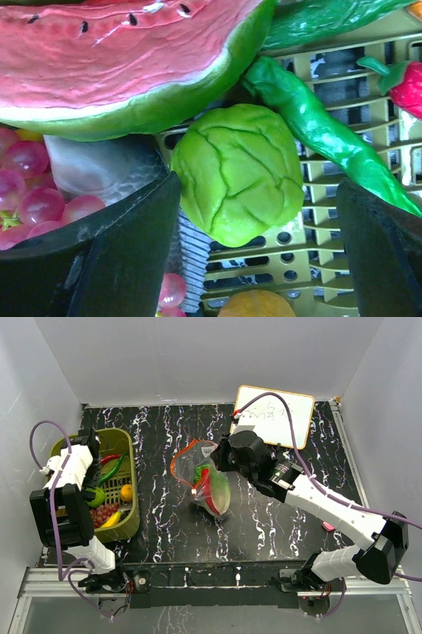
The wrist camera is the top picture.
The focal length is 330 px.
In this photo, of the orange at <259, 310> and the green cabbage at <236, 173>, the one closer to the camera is the green cabbage.
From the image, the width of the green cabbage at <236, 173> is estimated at 5.6 cm.
